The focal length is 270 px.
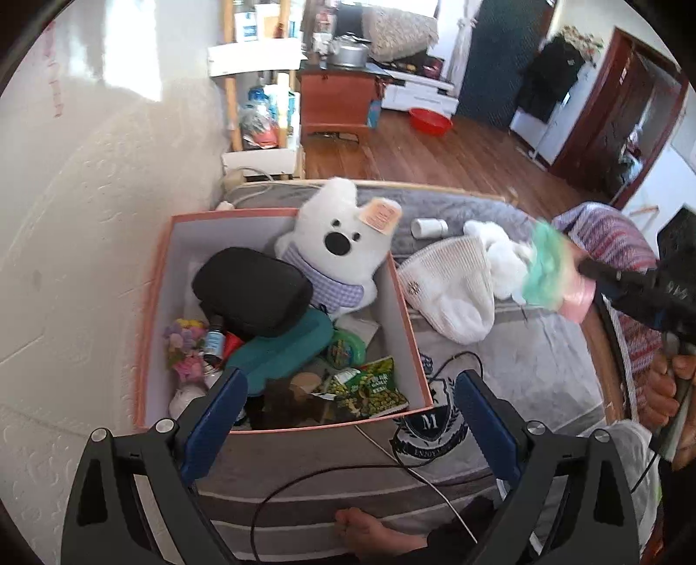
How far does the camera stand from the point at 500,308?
51.7 centimetres

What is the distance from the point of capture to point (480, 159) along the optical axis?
1.679 metres

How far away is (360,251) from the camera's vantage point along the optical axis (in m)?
0.360

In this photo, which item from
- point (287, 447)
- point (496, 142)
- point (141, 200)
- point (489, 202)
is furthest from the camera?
point (496, 142)

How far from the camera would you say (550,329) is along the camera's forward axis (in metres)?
0.502

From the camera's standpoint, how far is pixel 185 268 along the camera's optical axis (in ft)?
1.283

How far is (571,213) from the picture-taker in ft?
3.667

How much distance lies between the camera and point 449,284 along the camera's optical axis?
0.481 m

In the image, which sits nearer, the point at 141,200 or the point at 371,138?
the point at 141,200

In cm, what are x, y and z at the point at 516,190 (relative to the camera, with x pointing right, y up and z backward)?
(121.3, 73.5, -153.9)

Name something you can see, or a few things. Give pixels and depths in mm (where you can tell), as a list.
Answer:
- green snack bag (369, 386): 343 mm
- striped cloth (609, 238)
- black cable (332, 470)
- white plush bear (335, 247): 355 mm
- pink-rimmed open box (399, 301): 352 mm
- white knit hat (452, 287): 481 mm

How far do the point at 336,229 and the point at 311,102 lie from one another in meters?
1.297

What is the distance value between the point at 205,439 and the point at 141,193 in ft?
1.091

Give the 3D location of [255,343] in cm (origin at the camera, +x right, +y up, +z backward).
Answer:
(-11.4, -6.3, -32.2)

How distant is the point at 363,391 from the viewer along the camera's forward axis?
349 millimetres

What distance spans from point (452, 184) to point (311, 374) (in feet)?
4.736

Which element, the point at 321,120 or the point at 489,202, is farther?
the point at 321,120

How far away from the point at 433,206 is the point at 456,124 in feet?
6.988
